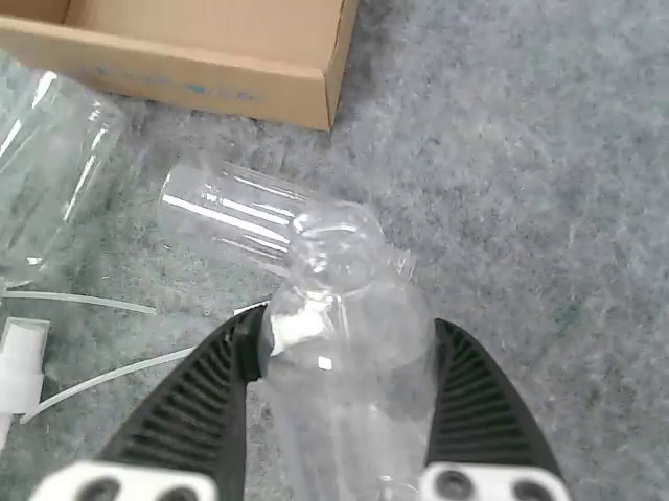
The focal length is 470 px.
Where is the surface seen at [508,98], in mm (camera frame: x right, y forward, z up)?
(87, 251, 81)

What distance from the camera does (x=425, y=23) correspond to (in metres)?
0.262

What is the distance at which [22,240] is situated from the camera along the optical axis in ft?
0.789

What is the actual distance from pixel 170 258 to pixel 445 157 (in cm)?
15.1

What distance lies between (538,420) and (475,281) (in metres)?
0.070

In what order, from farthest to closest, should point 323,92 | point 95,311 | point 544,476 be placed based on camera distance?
point 95,311 → point 323,92 → point 544,476

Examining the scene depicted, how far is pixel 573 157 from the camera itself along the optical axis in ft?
0.801

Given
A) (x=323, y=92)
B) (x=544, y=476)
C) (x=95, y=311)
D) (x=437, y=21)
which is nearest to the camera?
(x=544, y=476)

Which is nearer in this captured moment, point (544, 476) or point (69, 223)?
point (544, 476)

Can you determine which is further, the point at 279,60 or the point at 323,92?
the point at 279,60

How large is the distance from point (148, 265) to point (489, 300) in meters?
0.171

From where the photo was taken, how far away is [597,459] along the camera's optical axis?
0.217 metres

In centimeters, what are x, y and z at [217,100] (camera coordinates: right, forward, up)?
(-6.3, 23.5, 7.5)

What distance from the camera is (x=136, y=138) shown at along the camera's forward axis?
251mm

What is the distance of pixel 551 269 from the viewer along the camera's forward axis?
0.233m

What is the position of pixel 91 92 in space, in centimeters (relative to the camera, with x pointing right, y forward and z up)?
(-12.0, 22.5, 7.6)

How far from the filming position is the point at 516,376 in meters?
0.225

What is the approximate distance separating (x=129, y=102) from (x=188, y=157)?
0.046 metres

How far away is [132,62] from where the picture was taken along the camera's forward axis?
0.695ft

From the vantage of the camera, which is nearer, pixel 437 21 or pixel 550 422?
pixel 550 422

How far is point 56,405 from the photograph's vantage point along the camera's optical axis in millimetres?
225

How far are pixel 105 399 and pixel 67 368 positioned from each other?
2.4cm

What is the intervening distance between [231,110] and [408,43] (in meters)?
0.103
